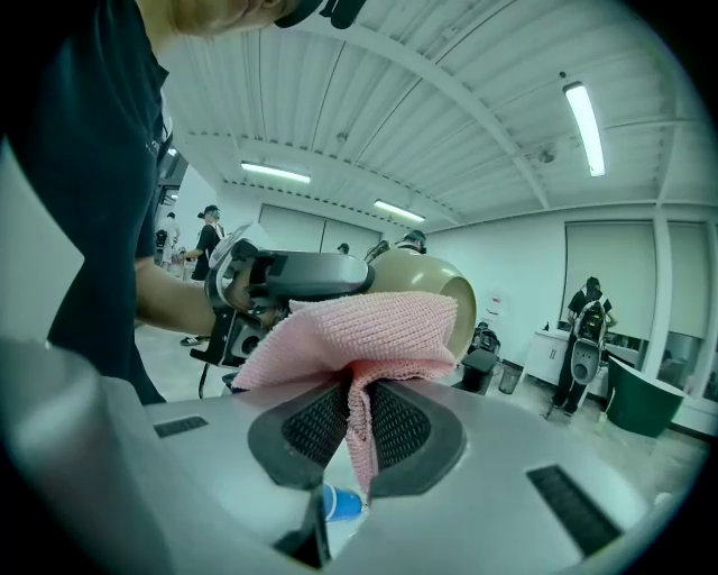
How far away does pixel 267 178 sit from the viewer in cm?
305.2

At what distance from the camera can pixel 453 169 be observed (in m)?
2.059

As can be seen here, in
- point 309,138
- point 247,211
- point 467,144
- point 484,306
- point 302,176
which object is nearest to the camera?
point 467,144

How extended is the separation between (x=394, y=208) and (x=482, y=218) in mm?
1889

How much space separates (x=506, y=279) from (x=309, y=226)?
4628mm

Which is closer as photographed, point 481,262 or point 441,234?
point 481,262

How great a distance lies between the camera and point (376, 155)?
7.087ft

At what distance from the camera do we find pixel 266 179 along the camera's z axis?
10.176ft

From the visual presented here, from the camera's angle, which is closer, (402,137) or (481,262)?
(402,137)

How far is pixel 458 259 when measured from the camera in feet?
11.683

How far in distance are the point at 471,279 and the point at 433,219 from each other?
6.070 ft

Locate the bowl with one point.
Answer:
(432,282)

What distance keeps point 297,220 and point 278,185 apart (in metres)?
1.000

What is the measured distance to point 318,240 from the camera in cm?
438.6

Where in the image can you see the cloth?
(359,338)

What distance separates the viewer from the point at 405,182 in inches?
107.68

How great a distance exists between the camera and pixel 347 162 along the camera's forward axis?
240.8 cm

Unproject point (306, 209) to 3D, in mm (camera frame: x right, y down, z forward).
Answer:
(-1395, -1961, 4068)

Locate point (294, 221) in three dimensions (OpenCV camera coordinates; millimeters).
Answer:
(-1730, -1656, 4113)
